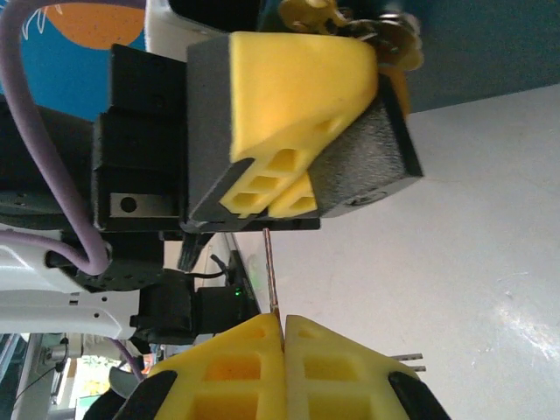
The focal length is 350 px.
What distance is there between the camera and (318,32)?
0.094 meters

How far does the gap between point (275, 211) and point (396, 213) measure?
0.102m

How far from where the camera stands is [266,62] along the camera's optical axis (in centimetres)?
8.7

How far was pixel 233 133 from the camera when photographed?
3.54 inches

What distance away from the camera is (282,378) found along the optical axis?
0.062 meters

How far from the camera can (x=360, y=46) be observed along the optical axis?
82 millimetres

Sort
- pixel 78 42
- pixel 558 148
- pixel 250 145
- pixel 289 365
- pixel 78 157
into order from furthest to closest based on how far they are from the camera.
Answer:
pixel 78 42
pixel 78 157
pixel 558 148
pixel 250 145
pixel 289 365

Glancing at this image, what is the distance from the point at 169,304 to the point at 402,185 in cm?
38.0

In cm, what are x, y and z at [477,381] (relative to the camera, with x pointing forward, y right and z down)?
(14.6, 8.5, 7.4)

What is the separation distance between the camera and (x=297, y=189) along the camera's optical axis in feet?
0.375

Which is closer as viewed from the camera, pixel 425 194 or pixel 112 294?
pixel 425 194

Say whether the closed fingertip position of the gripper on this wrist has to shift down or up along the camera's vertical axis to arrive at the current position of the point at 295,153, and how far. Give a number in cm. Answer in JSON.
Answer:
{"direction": "up", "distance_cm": 5.0}

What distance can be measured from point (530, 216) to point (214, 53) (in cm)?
12.7

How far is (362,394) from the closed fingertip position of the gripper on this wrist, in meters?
0.038

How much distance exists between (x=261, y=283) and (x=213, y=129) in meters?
0.350

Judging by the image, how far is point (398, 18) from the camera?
8.4cm

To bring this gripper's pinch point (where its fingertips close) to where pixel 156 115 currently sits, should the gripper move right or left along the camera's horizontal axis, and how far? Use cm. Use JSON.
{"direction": "left", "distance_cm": 4.8}

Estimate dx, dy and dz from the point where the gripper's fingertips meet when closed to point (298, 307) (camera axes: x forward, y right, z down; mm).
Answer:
(228, 18, 58)

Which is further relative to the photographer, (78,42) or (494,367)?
(78,42)

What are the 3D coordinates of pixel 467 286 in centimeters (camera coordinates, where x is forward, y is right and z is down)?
(15.3, 8.5, 3.4)

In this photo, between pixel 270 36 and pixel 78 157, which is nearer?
pixel 270 36

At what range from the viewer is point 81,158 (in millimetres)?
172

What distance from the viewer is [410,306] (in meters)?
0.186

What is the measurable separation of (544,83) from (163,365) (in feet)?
0.519

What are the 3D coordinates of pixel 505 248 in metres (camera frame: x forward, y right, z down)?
(0.138, 0.092, 0.016)

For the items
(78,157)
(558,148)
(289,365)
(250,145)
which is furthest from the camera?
(78,157)

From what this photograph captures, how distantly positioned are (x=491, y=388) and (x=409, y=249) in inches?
2.86
